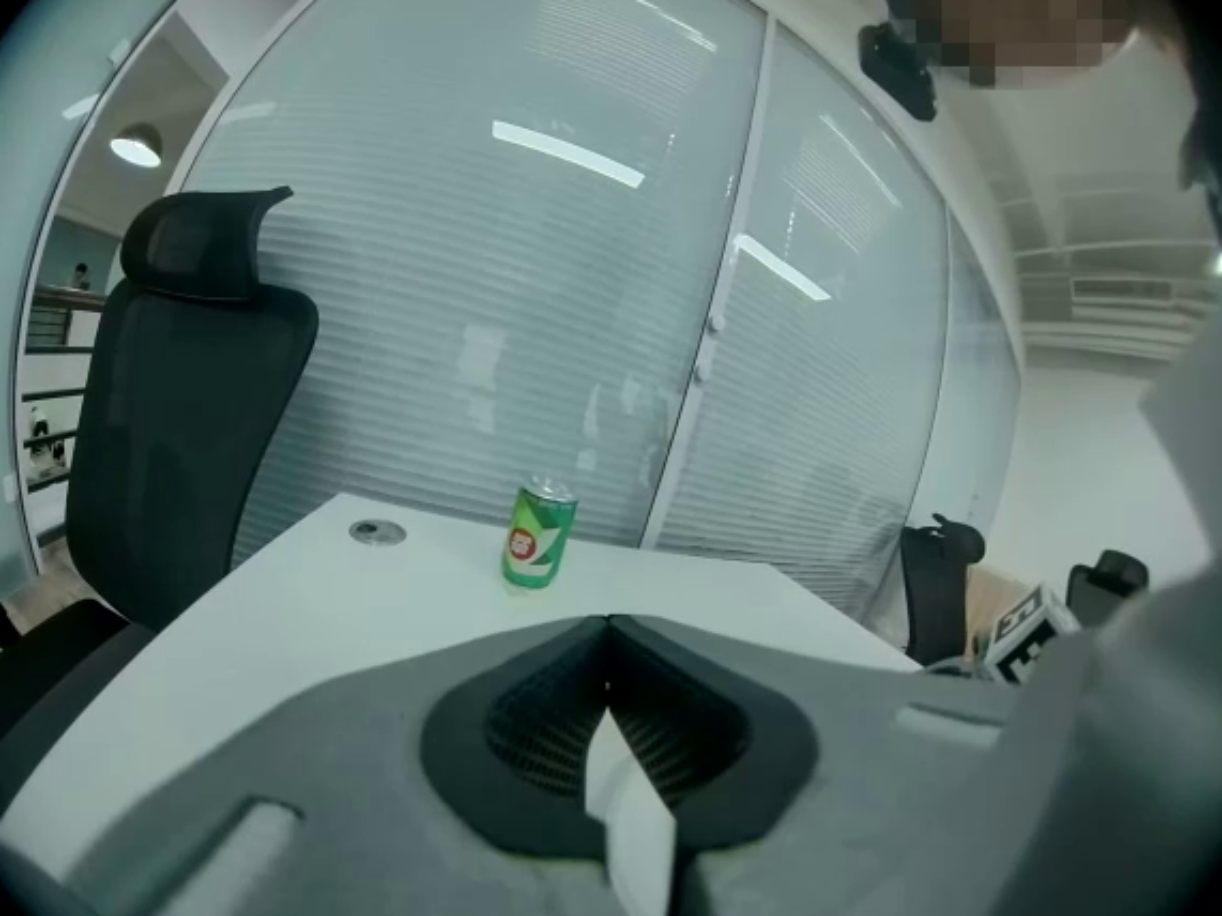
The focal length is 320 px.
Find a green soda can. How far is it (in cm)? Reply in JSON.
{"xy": [542, 531], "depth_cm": 31.7}
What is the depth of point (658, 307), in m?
0.529
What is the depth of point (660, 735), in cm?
7.6
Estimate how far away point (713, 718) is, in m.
0.060
